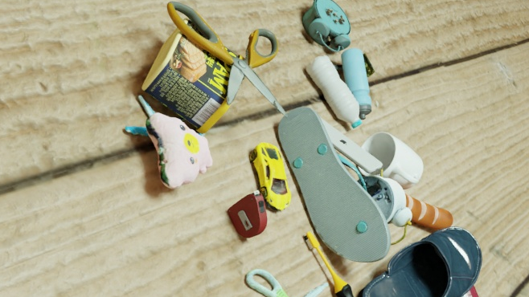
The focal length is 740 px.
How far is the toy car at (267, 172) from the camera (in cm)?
107.1
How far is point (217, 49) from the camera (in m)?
1.027
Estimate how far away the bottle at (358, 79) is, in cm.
131.9
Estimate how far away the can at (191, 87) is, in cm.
102.2
